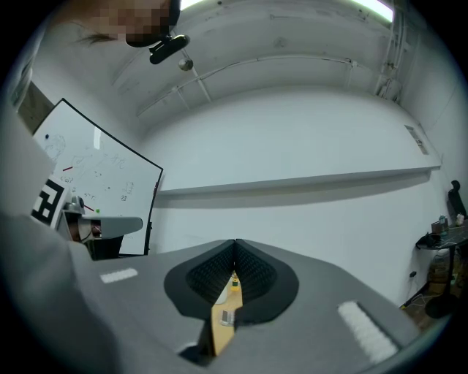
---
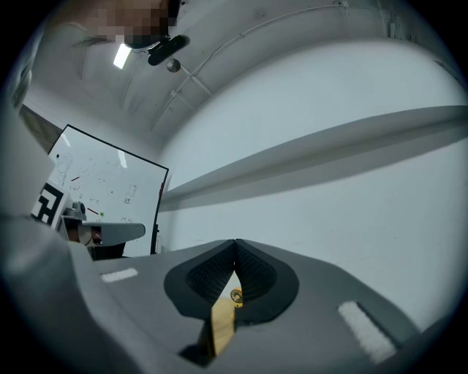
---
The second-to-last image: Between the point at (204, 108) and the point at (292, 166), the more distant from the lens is the point at (204, 108).
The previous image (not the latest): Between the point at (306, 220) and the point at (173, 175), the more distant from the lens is the point at (173, 175).
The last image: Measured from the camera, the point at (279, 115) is 48 centimetres away.
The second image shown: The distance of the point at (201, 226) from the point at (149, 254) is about 56 centimetres.
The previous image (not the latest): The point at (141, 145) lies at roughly 175 centimetres from the camera.
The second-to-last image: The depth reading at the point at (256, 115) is 106 centimetres.
